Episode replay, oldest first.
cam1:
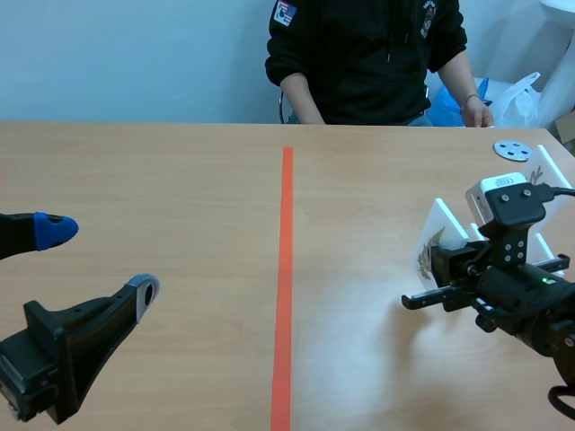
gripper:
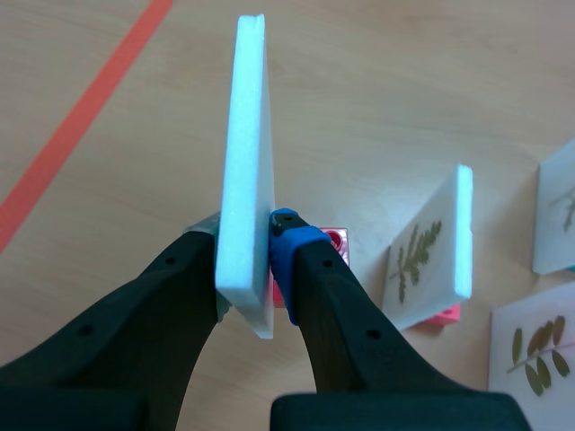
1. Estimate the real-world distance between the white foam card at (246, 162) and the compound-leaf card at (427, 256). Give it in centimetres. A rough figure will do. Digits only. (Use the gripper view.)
10
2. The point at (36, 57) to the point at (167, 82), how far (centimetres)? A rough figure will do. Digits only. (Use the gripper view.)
11
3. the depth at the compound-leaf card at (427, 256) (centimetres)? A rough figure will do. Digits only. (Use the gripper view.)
15
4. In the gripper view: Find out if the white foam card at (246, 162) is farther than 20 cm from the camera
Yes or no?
no
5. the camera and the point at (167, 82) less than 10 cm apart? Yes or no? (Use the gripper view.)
no
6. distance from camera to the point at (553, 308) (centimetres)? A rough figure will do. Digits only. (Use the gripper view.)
17
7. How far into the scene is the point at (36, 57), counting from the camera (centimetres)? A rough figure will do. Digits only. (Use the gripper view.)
28
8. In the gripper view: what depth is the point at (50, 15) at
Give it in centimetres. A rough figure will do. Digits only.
30
